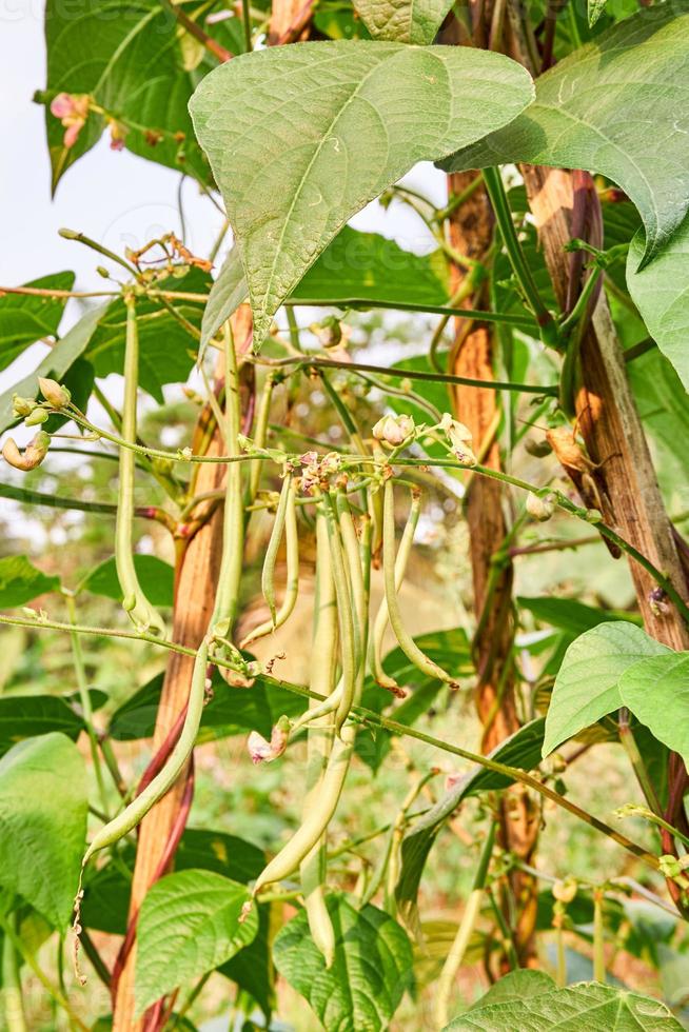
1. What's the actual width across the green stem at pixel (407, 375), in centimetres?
0.3
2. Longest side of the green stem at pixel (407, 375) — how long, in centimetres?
10.6
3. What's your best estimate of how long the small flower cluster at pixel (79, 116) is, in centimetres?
3.5
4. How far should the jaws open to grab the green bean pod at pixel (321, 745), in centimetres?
0.7
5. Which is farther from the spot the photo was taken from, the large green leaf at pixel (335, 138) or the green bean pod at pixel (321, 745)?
green bean pod
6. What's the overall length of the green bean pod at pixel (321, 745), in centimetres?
14.6
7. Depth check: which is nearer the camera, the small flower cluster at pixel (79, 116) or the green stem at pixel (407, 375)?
green stem
